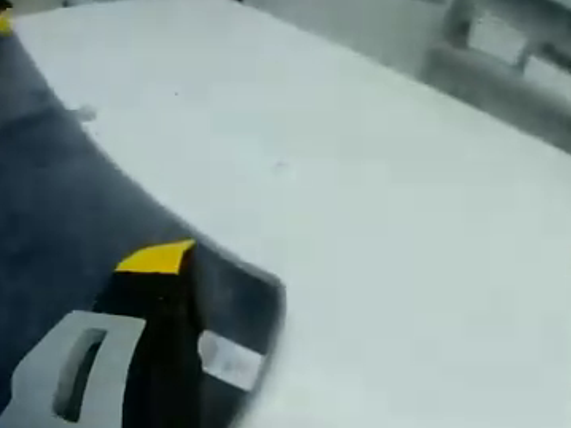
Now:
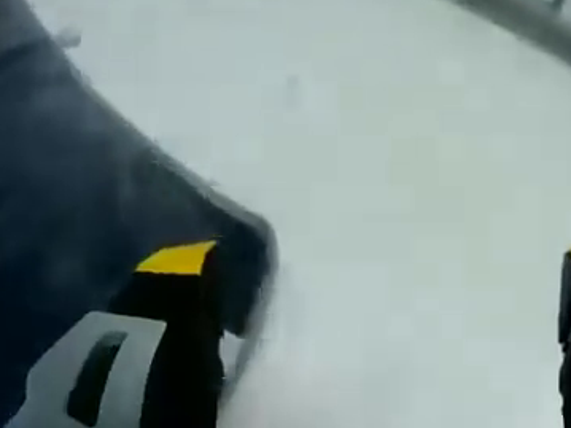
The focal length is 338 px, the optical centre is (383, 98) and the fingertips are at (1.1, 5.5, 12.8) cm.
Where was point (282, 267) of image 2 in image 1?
[288, 316]
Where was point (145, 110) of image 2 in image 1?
[163, 183]
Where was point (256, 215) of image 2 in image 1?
[271, 274]
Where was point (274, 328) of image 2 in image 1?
[284, 369]
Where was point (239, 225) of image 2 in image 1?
[255, 280]
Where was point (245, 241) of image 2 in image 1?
[262, 294]
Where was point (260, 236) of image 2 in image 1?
[271, 289]
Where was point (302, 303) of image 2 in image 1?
[304, 341]
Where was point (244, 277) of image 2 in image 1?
[255, 323]
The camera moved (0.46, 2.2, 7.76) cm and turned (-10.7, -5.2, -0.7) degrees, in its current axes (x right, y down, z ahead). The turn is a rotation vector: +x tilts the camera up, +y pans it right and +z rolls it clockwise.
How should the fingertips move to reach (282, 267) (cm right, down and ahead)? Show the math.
Match in image 1: (288, 316)
Lens distortion: too large to triangulate
Depth ≈ 17.4 cm
Right of the camera ≈ -6.0 cm
Down from the camera ≈ 10.0 cm
From the fingertips = (right, down, depth) - fingertips = (-6.0, 10.0, 17.4) - (1.1, 5.5, 12.8) = (-7.1, 4.5, 4.6) cm
Between the fingers? no
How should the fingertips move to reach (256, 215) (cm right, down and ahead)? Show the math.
Match in image 1: (271, 274)
Lens distortion: too large to triangulate
Depth ≈ 18.2 cm
Right of the camera ≈ -7.5 cm
Down from the camera ≈ 7.0 cm
From the fingertips = (right, down, depth) - fingertips = (-7.5, 7.0, 18.2) - (1.1, 5.5, 12.8) = (-8.6, 1.5, 5.4) cm
Between the fingers? no
